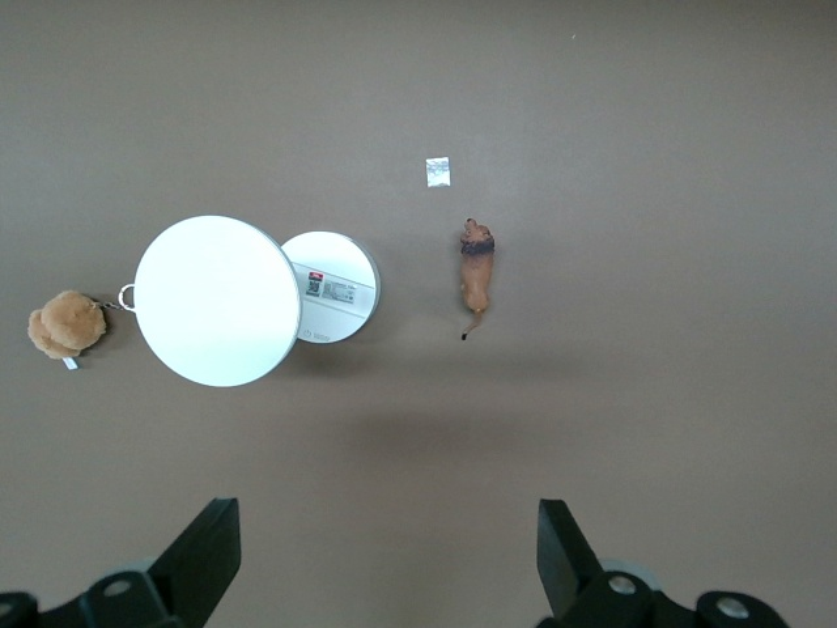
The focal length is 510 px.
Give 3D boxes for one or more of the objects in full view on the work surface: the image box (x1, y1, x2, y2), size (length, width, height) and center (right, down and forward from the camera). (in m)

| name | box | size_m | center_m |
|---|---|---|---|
| brown toy animal | [460, 218, 494, 340] | [0.118, 0.030, 0.067] | [0.059, -0.035, 0.521] |
| brown toy animal | [27, 290, 106, 360] | [0.075, 0.062, 0.041] | [-0.385, 0.012, 0.562] |

